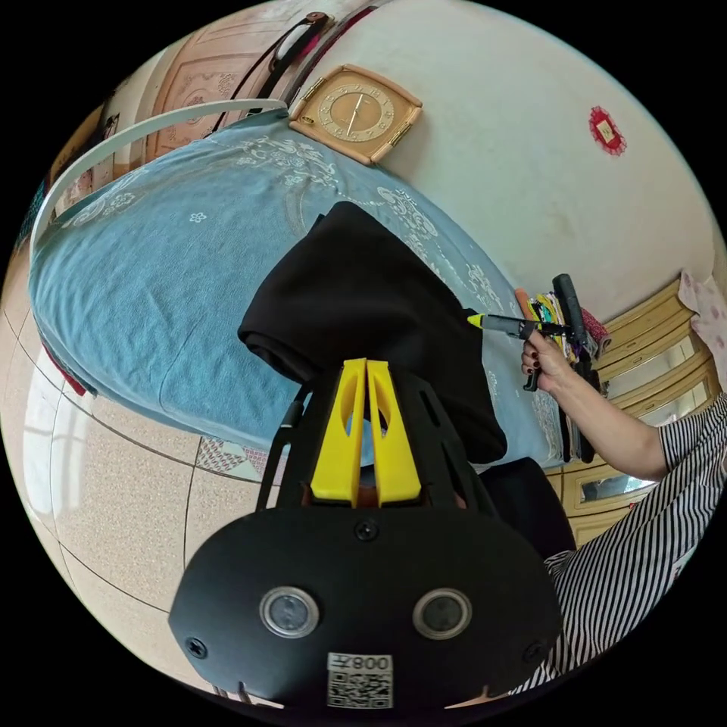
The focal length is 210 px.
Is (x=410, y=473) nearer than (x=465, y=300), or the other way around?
(x=410, y=473)

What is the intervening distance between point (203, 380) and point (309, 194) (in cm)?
40.3

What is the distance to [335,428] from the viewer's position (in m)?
0.08

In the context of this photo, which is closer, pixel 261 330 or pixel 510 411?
pixel 261 330

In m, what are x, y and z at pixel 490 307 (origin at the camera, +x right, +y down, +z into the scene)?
(0.426, -0.219, 0.653)

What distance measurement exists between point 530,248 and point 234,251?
4.585 feet

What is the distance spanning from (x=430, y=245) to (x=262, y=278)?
0.51m

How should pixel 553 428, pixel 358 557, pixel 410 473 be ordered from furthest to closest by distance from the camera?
pixel 553 428
pixel 410 473
pixel 358 557

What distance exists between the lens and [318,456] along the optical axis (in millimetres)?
72

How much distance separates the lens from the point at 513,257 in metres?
0.96

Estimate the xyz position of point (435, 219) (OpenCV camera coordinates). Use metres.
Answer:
(0.264, -0.582, 0.682)

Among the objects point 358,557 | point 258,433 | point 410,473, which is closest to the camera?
point 358,557

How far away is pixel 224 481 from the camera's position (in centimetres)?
56.6

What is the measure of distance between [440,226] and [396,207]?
24.1cm

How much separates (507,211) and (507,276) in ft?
1.41

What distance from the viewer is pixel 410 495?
6.1cm

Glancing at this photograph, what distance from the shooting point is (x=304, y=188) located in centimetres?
33.5

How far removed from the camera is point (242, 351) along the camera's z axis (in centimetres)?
18.4

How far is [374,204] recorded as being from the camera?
458mm

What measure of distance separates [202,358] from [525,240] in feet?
4.67

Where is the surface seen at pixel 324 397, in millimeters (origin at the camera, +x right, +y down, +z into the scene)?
(-20, 12, 96)

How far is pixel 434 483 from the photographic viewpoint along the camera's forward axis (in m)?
0.06

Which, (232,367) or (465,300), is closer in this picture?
(232,367)
